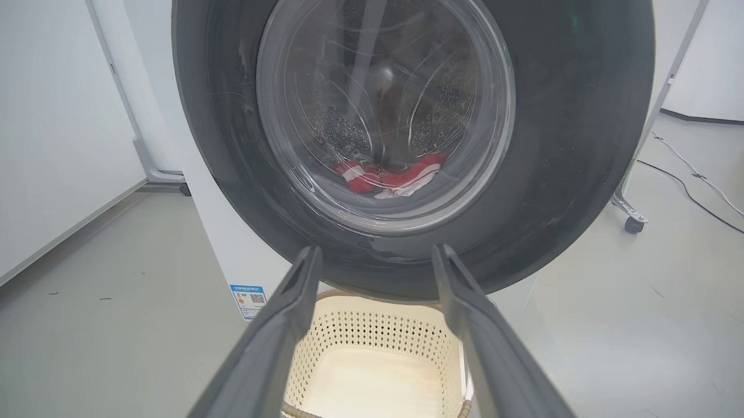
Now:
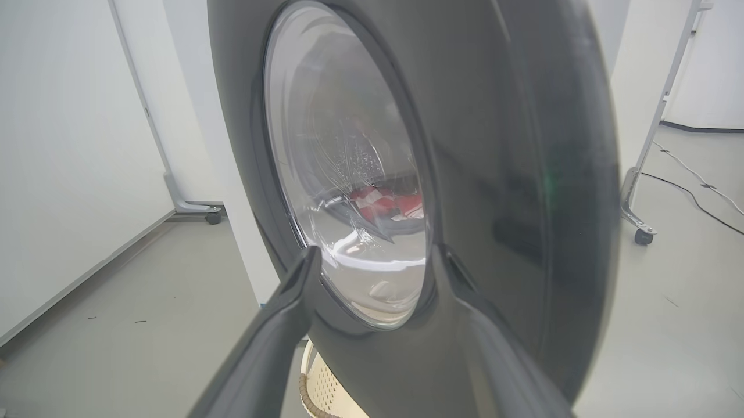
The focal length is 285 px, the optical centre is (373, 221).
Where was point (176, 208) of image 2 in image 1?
[148, 177]
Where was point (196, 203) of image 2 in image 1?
[169, 172]
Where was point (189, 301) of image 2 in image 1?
[159, 277]
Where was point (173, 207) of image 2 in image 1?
[145, 176]
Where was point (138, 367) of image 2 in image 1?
[101, 348]
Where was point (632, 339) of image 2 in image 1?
[616, 328]
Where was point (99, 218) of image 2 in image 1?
[62, 185]
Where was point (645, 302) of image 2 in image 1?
[630, 291]
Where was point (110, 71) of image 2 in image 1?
[70, 21]
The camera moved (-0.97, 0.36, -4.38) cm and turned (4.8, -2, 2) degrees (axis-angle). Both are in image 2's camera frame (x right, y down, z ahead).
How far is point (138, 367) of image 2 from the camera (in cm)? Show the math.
Match in image 1: (101, 348)
Lens distortion: too large to triangulate
Depth by eye ≈ 50.2 cm
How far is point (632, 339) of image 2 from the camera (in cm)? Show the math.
Match in image 1: (616, 328)
Lens distortion: too large to triangulate
Depth by eye ≈ 68.7 cm
